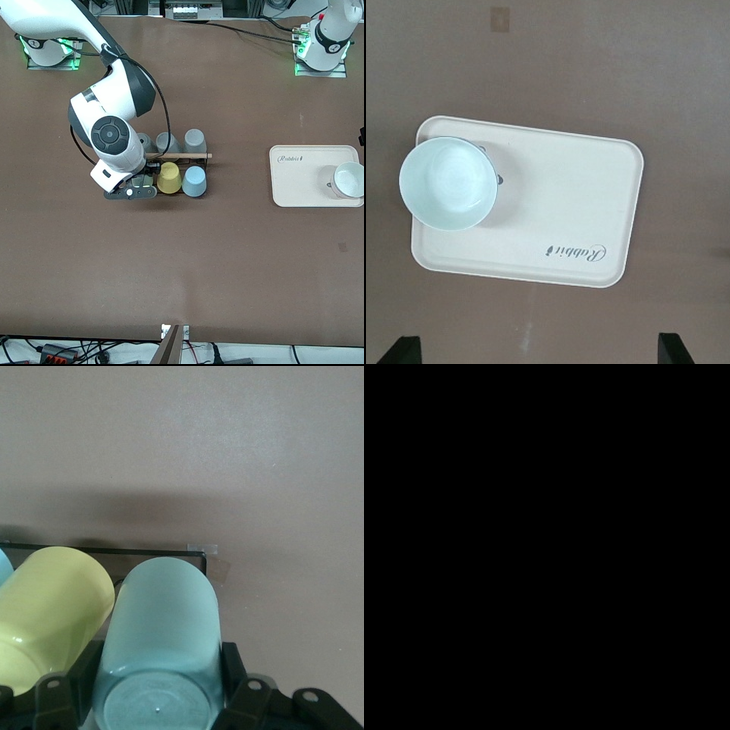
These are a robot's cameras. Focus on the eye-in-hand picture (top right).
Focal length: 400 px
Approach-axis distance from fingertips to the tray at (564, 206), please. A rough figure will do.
Still 0.40 metres.
